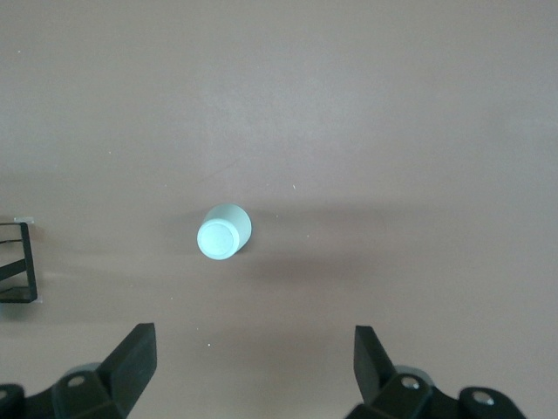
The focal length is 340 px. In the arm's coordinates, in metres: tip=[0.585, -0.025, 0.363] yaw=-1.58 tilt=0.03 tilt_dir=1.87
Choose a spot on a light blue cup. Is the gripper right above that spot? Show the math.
Light blue cup: pixel (225, 230)
Where the gripper would land: (278, 220)
Gap right in the picture ≈ -0.067 m
Gap up in the picture ≈ 0.000 m
Picture right, in the arm's axes = (cos(yaw), sin(yaw)) = (cos(-1.58), sin(-1.58)) = (-0.009, -1.000)
Picture up, in the arm's axes = (-sin(yaw), cos(yaw)) = (1.000, -0.009)
Move = gap right × picture right + gap up × picture up = -0.067 × (-0.009, -1.000) + 0.000 × (1.000, -0.009) = (0.001, 0.067) m
Goal = tip + move = (0.585, -0.025) + (0.001, 0.067) = (0.586, 0.042) m
Length of the move = √(0.001² + 0.067²) = 0.067 m
Lined up (within 0.02 m)? 0.067 ≥ 0.02, so no
